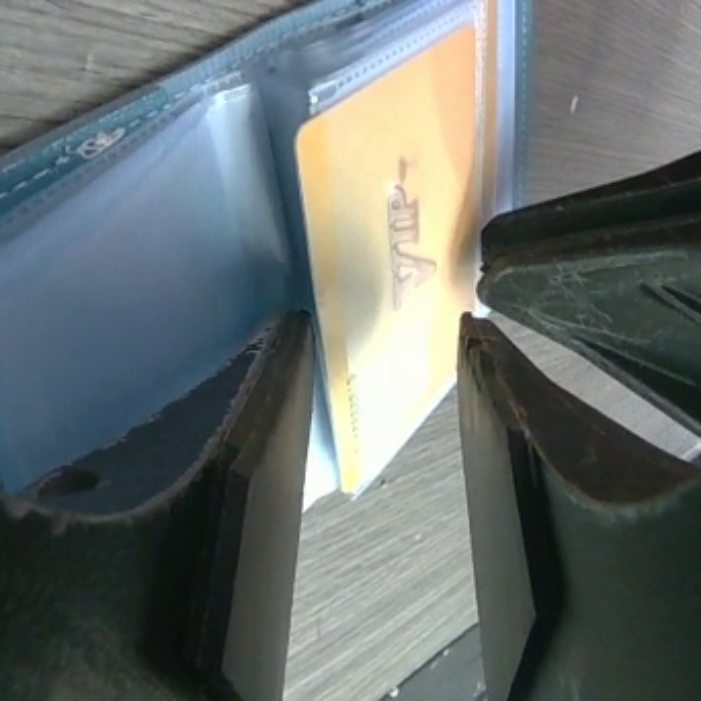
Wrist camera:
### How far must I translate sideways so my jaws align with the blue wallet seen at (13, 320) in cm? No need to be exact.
Should be 5 cm left.

